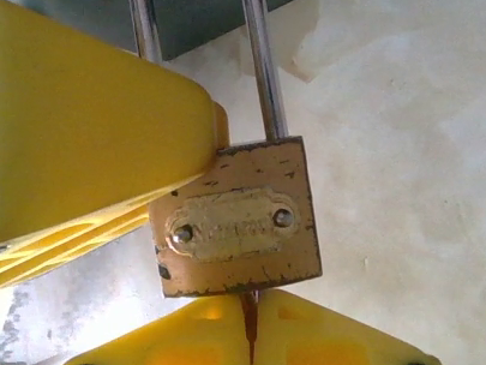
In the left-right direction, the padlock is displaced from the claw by 0.2 centimetres left.
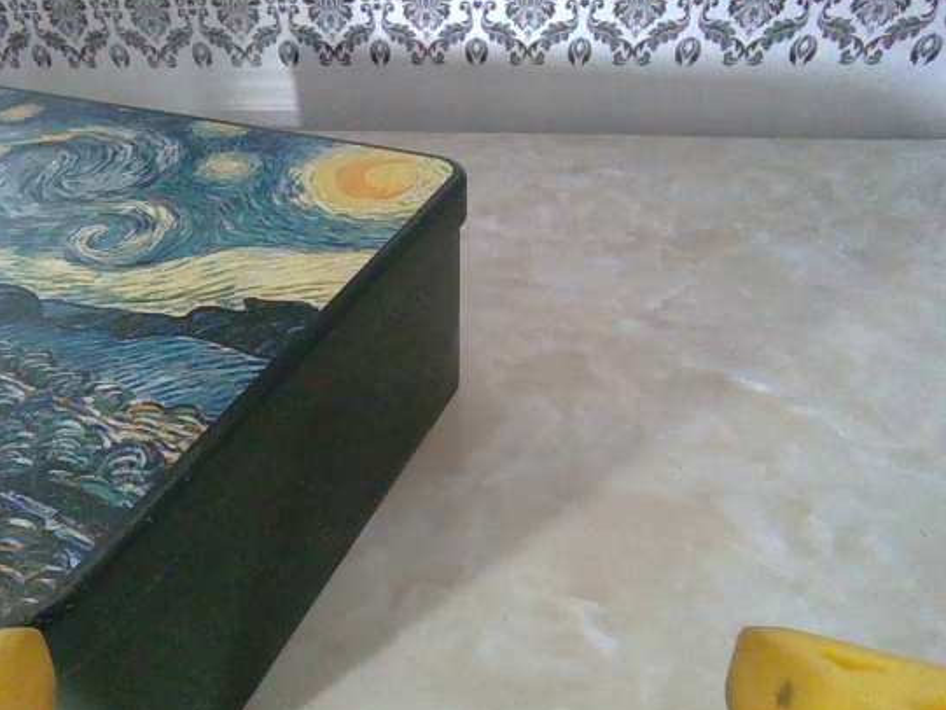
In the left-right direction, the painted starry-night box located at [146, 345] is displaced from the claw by 5.4 centimetres left.
